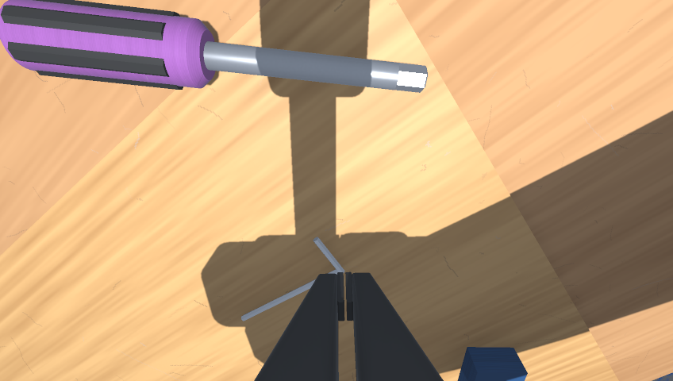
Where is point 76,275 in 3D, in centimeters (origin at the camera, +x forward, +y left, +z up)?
(16.8, 13.5, -4.4)

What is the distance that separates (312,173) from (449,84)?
0.217ft

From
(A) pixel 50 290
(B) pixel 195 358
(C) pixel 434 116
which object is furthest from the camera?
(B) pixel 195 358

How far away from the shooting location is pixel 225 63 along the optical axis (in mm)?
107

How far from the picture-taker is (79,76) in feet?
0.357

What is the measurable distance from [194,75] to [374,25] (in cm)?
6.5

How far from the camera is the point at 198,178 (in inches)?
5.62

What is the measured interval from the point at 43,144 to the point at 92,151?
2.0cm

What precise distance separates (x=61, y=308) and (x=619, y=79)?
11.33 inches

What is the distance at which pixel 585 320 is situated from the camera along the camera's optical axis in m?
0.183

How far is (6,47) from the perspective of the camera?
9.9cm

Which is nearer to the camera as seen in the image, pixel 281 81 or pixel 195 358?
pixel 281 81

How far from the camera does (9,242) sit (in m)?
0.161

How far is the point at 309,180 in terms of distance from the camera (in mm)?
143

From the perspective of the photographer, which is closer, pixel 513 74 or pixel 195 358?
pixel 513 74

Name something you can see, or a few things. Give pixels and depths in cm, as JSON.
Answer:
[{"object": "hex key", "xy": [301, 288], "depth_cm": 16.8}, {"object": "screwdriver", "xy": [167, 50], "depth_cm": 9.9}]

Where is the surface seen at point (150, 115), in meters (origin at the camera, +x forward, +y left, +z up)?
(0.130, 0.075, 0.030)

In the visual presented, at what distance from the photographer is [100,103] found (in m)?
0.130
